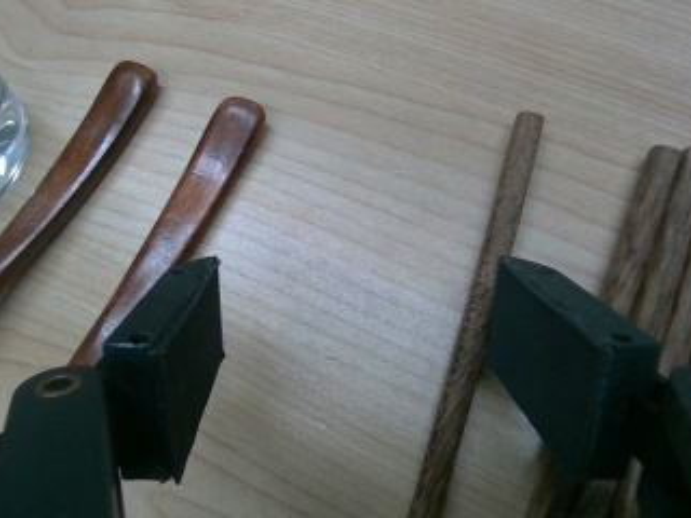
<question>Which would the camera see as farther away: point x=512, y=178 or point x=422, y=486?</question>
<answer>point x=512, y=178</answer>
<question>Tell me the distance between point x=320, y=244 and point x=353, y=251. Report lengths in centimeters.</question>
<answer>around 0.9 cm</answer>
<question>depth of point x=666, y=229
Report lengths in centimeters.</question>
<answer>around 11.5 cm</answer>
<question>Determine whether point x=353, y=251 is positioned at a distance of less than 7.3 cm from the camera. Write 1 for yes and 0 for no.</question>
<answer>0</answer>
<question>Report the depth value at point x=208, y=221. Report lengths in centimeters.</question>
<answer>around 12.8 cm</answer>
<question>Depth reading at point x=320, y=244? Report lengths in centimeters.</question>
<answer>around 12.7 cm</answer>
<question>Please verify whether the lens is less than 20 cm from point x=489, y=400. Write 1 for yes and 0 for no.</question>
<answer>1</answer>
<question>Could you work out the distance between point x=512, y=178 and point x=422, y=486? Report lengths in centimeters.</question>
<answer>around 7.9 cm</answer>
